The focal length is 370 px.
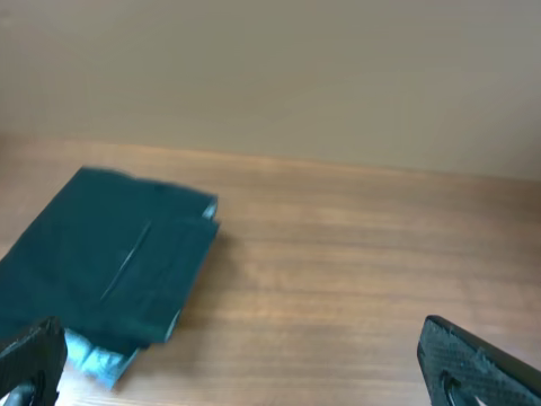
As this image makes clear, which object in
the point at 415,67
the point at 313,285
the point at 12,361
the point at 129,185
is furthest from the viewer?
the point at 415,67

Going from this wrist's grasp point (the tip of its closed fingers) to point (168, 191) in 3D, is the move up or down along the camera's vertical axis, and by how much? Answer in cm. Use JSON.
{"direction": "up", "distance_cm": 5.2}

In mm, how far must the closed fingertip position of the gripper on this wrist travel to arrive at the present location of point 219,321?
476

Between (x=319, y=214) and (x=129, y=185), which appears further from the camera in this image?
(x=319, y=214)

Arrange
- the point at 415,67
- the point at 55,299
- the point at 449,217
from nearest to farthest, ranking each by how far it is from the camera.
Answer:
1. the point at 55,299
2. the point at 415,67
3. the point at 449,217

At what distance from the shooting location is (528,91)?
0.717 metres

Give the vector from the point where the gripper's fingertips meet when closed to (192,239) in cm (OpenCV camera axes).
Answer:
(-10.3, 1.7, 41.2)

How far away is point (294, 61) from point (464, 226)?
475mm

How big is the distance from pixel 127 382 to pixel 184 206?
0.814 feet

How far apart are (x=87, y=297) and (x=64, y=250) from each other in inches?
3.37

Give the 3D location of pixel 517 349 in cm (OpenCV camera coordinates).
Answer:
(39.1, 23.2, 60.2)

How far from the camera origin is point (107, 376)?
43.3 centimetres

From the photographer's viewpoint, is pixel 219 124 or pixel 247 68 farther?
pixel 219 124

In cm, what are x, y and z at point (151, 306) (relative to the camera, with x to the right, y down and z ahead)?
(-15.0, 13.0, 45.1)

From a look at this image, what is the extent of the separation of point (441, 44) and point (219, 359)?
61.8cm

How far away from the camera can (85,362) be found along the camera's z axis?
429 mm

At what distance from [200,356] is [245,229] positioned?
23.9 cm

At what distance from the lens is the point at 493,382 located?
72mm

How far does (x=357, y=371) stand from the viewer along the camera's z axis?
53.1 centimetres

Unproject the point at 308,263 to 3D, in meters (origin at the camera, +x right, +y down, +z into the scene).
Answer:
(0.064, 0.105, 0.641)

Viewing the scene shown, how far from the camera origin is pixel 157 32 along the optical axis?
58.9 cm

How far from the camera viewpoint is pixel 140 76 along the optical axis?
64.8cm

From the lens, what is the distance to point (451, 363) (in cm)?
8.4

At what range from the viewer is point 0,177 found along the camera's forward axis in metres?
0.654

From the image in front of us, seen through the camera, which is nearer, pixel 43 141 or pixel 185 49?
pixel 185 49

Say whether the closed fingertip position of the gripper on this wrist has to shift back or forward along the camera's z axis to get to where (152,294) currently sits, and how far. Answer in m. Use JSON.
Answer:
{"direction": "forward", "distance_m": 0.371}

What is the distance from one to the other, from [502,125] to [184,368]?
0.760 m
